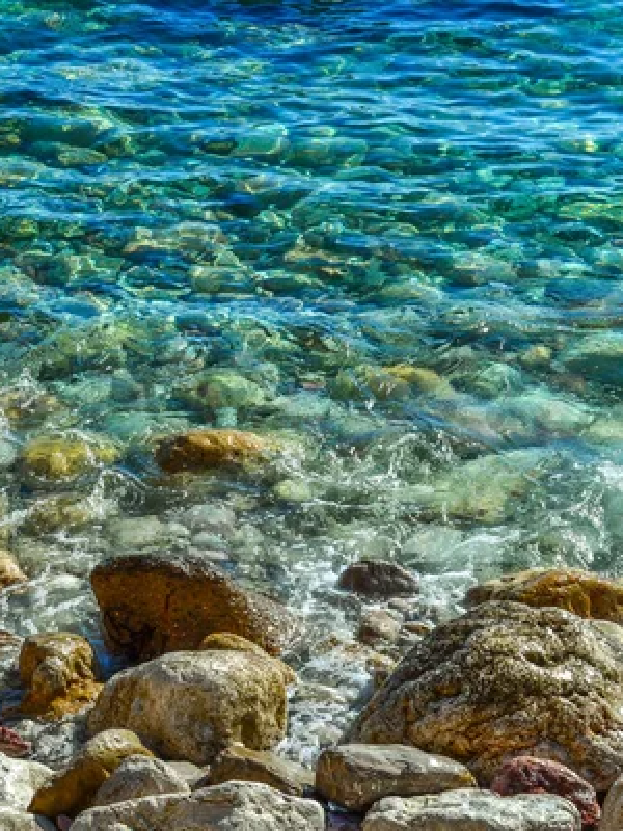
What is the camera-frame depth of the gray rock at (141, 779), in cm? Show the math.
Opposite edges: (93, 801), (188, 784)
Real size across the line of sight ≈ 37.6 cm
Apparent size = √((188 − 93)² + (801 − 784)²) = 97 px
Focal length ≈ 1600 px
Distance from the camera = focal length × real size ÷ apparent size = 1600 × 37.6 ÷ 97 = 620.2 cm
